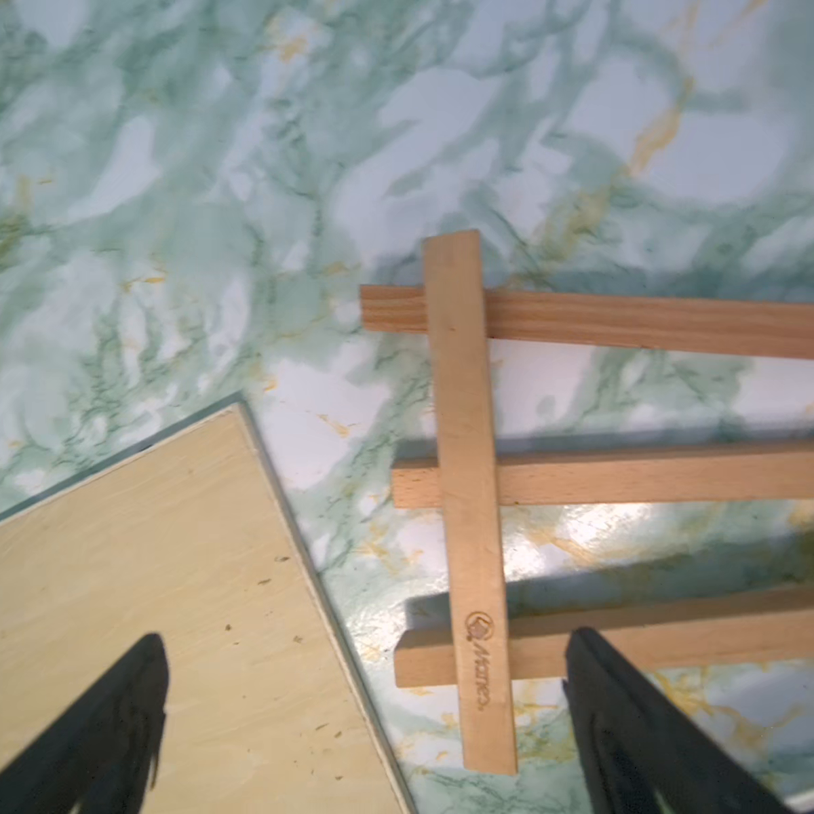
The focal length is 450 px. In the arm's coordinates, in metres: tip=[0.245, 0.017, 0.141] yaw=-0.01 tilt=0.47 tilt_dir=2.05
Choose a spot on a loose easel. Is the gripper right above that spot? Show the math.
Loose easel: pixel (474, 492)
Spot straight below the gripper: (414, 505)
Error right in the image ≈ 0.026 m
Error up in the image ≈ 0.013 m
Image right, in the arm's axes = (cos(yaw), sin(yaw)) = (cos(-0.01), sin(-0.01)) = (1.000, -0.010)
Image up, in the arm's axes = (-sin(yaw), cos(yaw)) = (0.010, 1.000)
Move = error right × image right + error up × image up = 0.026 × (1.000, -0.010) + 0.013 × (0.010, 1.000) = (0.026, 0.013) m
Target = tip + move = (0.245, 0.017) + (0.026, 0.013) = (0.271, 0.030) m
Distance to move = √(0.026² + 0.013²) = 0.029 m
Lined up (within 0.02 m)? 0.029 ≥ 0.02, so no
